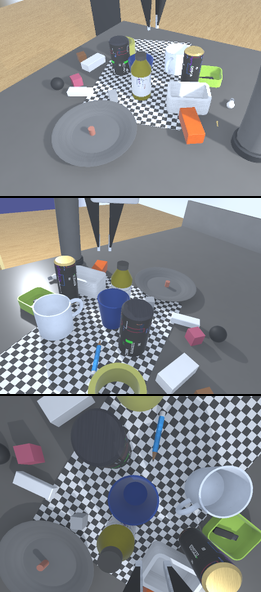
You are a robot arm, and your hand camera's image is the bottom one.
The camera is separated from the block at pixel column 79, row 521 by 0.294 m.
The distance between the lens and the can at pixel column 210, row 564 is 0.188 m.
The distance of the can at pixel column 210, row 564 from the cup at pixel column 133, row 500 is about 0.175 m.
